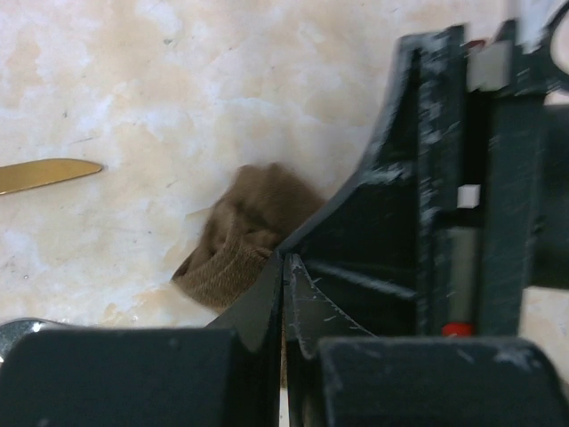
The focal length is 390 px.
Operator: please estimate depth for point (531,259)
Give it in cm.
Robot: 10 centimetres or so.
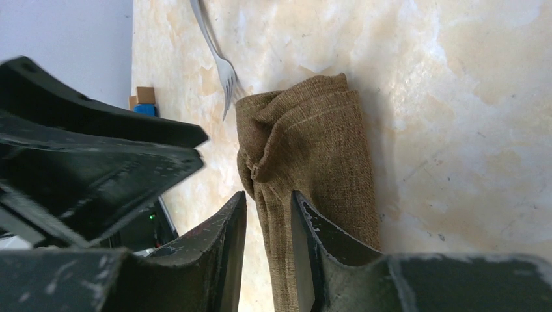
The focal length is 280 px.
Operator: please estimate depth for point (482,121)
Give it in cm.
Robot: 10 centimetres or so.
